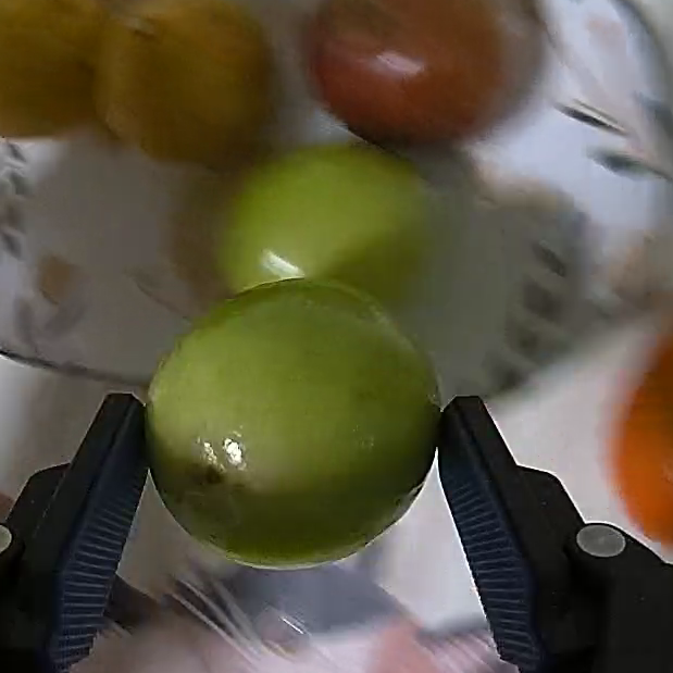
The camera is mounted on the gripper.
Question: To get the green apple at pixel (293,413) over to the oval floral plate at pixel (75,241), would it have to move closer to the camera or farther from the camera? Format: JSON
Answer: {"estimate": "farther"}

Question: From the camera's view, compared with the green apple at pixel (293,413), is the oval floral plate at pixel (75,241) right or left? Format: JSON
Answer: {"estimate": "left"}

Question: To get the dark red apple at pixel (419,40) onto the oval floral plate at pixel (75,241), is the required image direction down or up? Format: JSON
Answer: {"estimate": "down"}

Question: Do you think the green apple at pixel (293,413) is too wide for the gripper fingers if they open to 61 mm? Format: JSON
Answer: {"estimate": false}

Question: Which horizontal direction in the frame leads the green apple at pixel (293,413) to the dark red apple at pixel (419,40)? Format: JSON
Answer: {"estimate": "right"}

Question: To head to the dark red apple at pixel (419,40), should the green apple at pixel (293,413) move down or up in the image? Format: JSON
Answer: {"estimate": "up"}

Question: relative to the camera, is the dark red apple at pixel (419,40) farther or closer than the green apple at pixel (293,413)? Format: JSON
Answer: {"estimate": "farther"}

